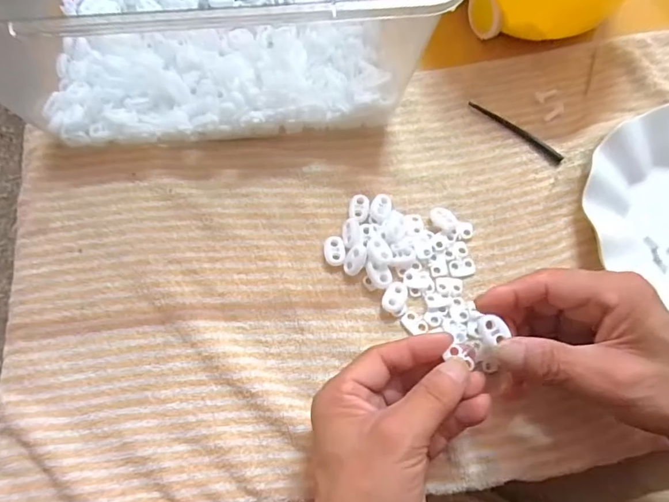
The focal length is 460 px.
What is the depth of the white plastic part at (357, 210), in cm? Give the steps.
Edges: (359, 194), (359, 222)
True size ≈ 2.1 cm
Size in pixels = 222 - 194 = 28 px
Depth = focal length · true size / size in pixels = 460 · 2.1 / 28 = 34.5 cm
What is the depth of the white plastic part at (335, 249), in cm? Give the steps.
Edges: (334, 235), (334, 266)
True size ≈ 2.2 cm
Size in pixels = 266 - 235 = 31 px
Depth = focal length · true size / size in pixels = 460 · 2.2 / 31 = 32.6 cm
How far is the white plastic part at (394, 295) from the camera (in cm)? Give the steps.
Edges: (394, 281), (394, 314)
True size ≈ 2.3 cm
Size in pixels = 314 - 281 = 33 px
Depth = focal length · true size / size in pixels = 460 · 2.3 / 33 = 32.1 cm
